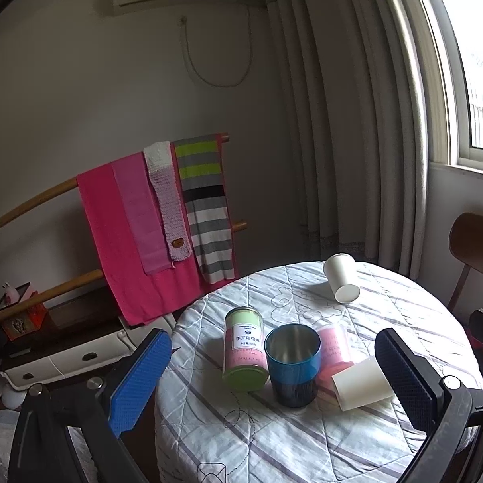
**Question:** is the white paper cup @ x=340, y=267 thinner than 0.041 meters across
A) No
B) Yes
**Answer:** A

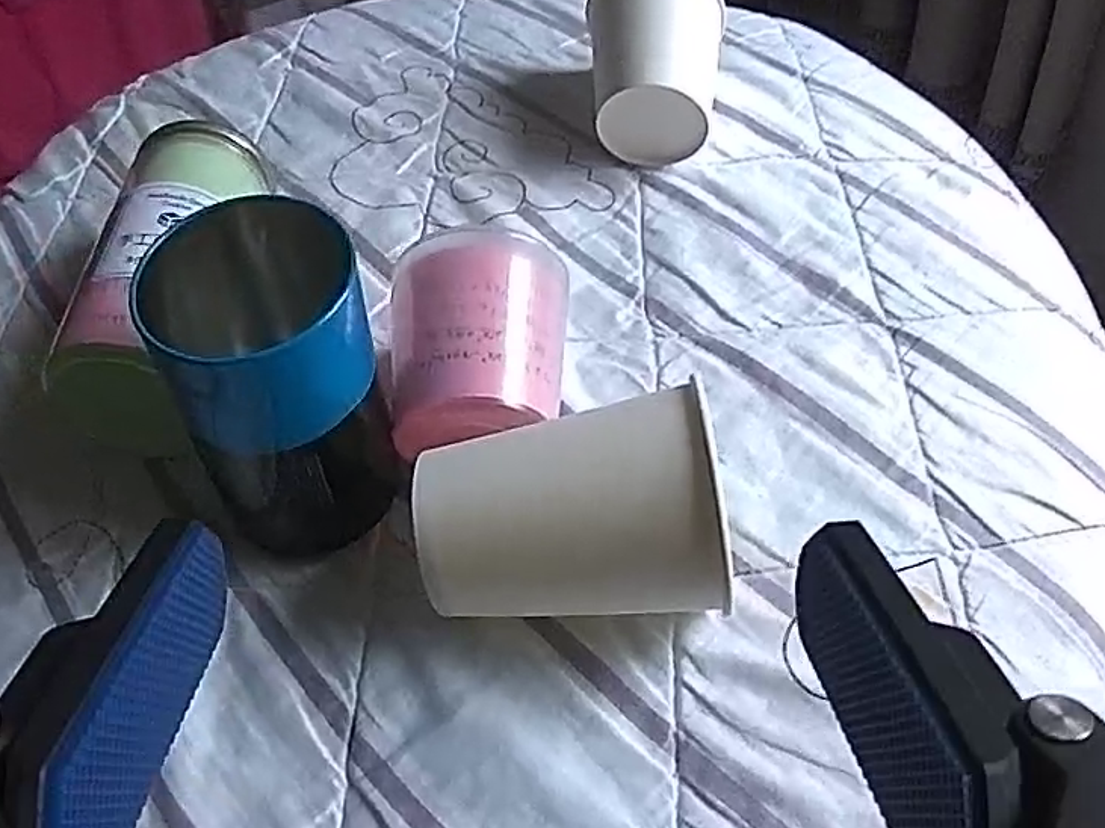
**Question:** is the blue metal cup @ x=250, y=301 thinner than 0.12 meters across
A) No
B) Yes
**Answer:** B

